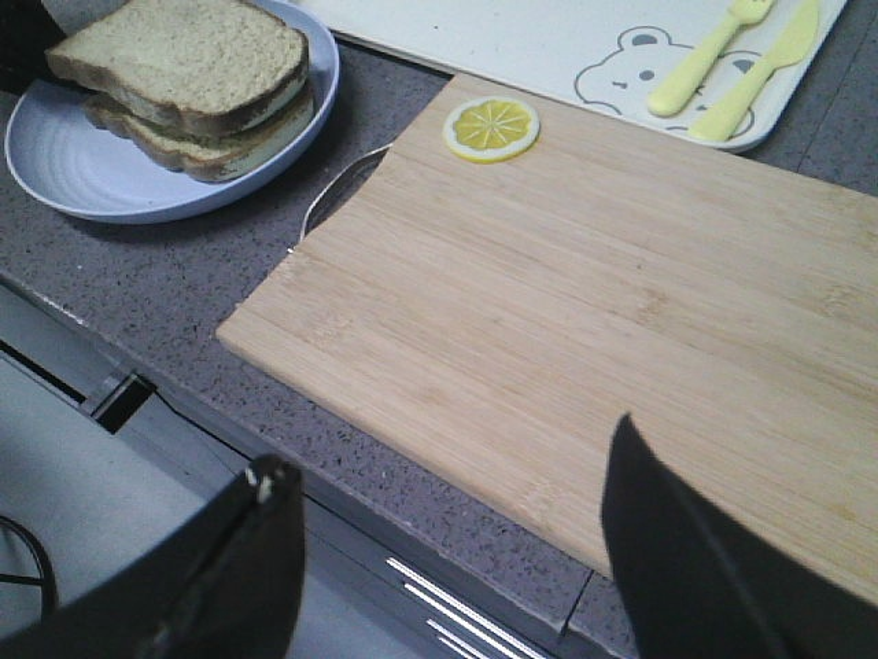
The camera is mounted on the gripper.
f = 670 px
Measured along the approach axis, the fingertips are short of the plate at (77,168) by 36.5cm.
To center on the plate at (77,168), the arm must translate left.
